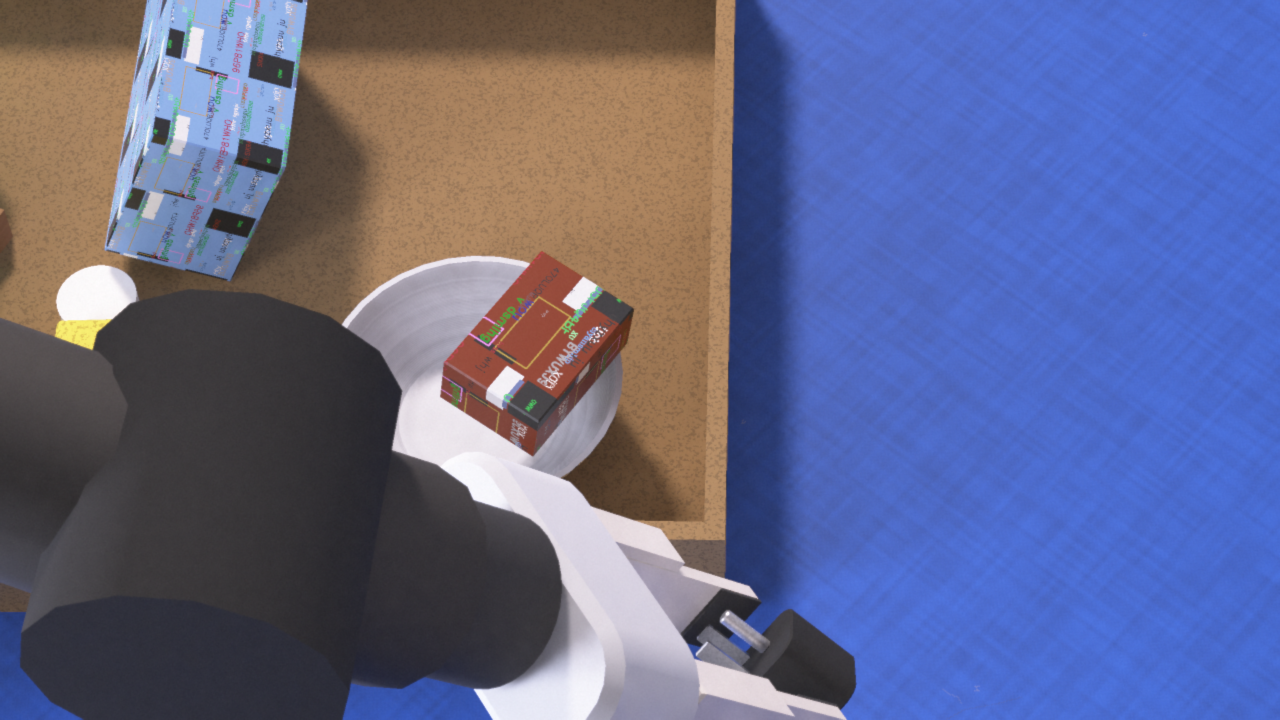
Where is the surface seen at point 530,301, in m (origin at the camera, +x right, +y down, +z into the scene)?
(-0.050, -0.027, 1.301)

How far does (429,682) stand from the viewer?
4.201 feet

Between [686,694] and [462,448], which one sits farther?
[462,448]

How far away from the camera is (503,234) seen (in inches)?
55.80

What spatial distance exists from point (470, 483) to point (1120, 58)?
2.396 feet

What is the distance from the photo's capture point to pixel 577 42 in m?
1.487

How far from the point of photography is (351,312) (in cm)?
134.4

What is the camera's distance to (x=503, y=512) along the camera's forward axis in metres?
0.805

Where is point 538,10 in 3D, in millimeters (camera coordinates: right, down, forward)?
(-53, -183, 1500)

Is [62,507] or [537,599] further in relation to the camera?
[537,599]

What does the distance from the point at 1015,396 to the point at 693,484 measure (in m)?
0.161

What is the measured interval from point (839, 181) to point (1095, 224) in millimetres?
129

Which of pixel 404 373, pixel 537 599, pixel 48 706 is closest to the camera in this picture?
pixel 537 599

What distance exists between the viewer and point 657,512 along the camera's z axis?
1325 mm

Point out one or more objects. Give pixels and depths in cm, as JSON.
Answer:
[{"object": "box", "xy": [536, 353], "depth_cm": 128.6}]

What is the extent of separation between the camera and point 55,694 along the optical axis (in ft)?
2.379

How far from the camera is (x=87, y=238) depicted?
1421 mm

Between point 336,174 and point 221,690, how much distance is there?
0.750 m
